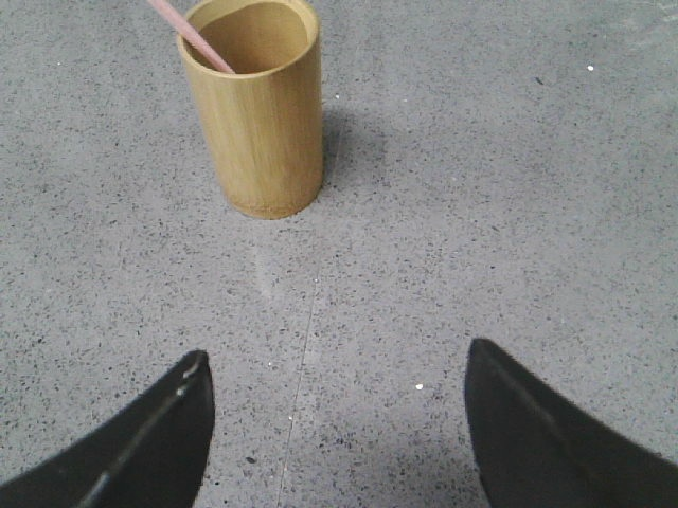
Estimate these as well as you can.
What offset, measured in the gripper's frame, separates the fingertips from the pale pink chopstick at (192, 36) (cm)? Reply in plain English.
=> Go 8.4 cm left, 7.5 cm up and 21.4 cm forward.
In 3D, how far are the fingertips from the yellow-brown bamboo cup at (260, 110) (cm)? Reply in plain English.
=> Around 21.1 cm to the yellow-brown bamboo cup at (260, 110).
